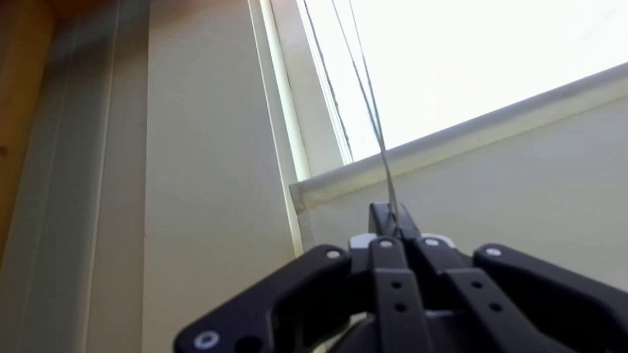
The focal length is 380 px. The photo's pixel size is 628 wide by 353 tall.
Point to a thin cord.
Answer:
(386, 171)

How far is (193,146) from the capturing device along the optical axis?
0.386 meters

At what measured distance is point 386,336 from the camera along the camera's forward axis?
7.6 centimetres

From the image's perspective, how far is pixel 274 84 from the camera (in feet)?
1.332

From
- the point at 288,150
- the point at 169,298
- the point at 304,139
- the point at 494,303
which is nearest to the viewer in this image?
the point at 494,303

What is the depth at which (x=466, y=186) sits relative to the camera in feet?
0.876

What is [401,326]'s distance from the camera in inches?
3.15

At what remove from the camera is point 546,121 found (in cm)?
26.8

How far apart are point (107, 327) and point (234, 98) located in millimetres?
247

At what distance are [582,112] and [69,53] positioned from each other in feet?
2.233

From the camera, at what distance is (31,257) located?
1.350 ft

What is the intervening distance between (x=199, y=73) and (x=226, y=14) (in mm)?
95

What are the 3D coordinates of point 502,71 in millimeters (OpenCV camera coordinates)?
(209, -117, 417)

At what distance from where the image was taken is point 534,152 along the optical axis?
0.860ft

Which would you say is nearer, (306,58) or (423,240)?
(423,240)

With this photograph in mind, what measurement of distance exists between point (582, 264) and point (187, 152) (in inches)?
13.43

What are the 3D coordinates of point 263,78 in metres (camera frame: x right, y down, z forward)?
(-0.054, -0.105, 0.408)

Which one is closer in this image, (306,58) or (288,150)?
(288,150)
